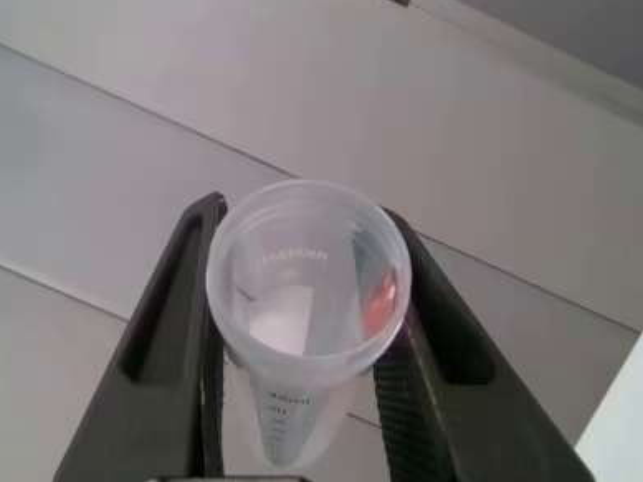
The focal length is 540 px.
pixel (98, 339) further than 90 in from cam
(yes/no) No
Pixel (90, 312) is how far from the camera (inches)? 40.0 in
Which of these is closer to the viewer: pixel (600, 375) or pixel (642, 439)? Pixel (642, 439)
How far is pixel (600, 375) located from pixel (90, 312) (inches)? 41.3 in
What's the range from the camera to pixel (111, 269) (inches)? 40.1 in
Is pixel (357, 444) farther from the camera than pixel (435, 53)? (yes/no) Yes
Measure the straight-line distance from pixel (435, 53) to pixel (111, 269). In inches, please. 27.6 in
